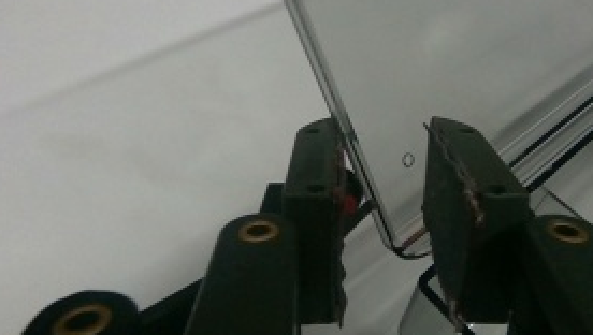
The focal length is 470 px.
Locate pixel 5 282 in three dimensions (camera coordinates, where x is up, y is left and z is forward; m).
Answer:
(-0.034, 0.087, 0.150)

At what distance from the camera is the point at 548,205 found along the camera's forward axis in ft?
0.421

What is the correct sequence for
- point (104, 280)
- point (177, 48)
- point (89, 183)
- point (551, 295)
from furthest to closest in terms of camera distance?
1. point (177, 48)
2. point (89, 183)
3. point (104, 280)
4. point (551, 295)

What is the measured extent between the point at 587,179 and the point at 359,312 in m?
0.102

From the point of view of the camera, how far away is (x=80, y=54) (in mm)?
211

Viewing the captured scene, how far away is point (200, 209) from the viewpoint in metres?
0.165

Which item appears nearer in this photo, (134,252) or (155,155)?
(134,252)

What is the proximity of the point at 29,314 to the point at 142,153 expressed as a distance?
62 millimetres

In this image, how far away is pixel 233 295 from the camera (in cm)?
6.0

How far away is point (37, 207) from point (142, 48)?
0.276 ft

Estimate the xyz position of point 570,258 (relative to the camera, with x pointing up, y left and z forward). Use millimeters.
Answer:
(-13, -38, 61)

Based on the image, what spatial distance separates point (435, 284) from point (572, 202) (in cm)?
10.4

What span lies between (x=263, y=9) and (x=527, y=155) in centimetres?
16.0

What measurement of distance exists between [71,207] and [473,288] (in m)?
0.138

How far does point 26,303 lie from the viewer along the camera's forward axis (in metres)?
0.146

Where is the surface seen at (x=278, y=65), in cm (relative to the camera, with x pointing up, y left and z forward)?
(4.5, 0.8, 20.7)

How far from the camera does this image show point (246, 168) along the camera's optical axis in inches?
6.87

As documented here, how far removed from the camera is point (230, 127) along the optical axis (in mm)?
186

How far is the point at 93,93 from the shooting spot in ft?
0.646

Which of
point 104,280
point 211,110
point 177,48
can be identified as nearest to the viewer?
point 104,280

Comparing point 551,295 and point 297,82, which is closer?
point 551,295

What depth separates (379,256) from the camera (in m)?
0.153
